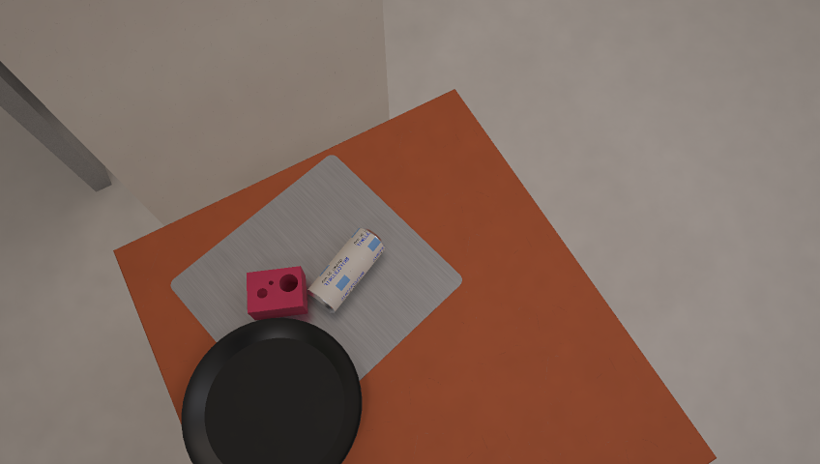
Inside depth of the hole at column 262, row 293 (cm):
1.2
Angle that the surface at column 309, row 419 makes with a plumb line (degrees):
90
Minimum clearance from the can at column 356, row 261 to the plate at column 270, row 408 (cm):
2.8
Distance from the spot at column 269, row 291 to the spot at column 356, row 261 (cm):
13.6
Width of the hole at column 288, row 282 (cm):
2.8
